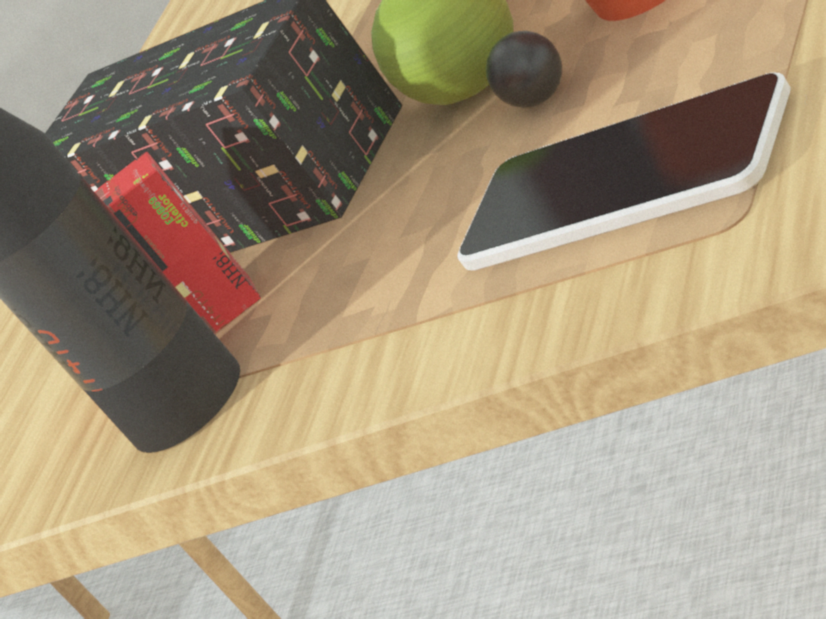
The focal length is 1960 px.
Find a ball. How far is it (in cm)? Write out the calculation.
Position in the image: (524, 69)
Opposite edges: (497, 96), (551, 41)
Size in the image = √((551 - 497)² + (96 - 41)²) = 77 px
True size ≈ 3.4 cm
Distance from the camera = focal length · true size / size in the image = 1960 · 3.4 / 77 = 86.5 cm
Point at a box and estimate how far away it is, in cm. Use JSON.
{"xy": [240, 119], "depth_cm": 91.0}
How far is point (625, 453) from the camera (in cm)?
212.8
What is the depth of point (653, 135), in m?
0.801
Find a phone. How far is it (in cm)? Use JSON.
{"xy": [628, 172], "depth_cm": 79.0}
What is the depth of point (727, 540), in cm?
192.6
